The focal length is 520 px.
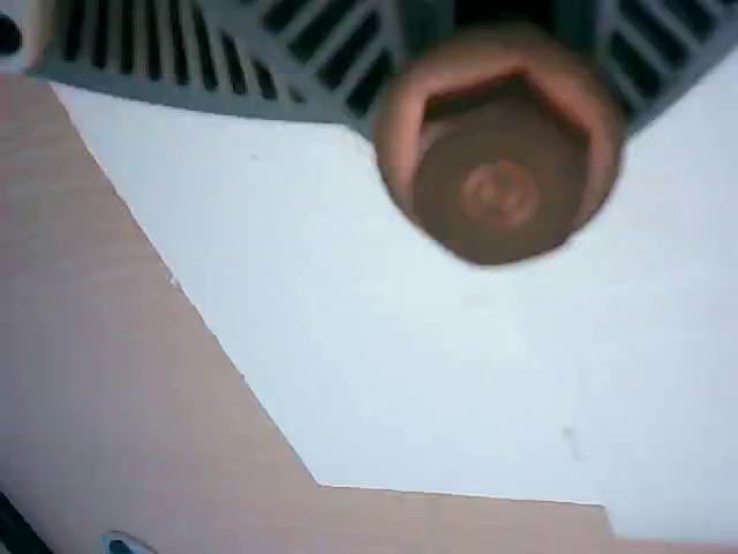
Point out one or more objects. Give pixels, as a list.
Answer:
- copper-coloured hex-headed metal bolt (497,174)

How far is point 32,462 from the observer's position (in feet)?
0.55

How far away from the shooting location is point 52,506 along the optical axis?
0.16 metres
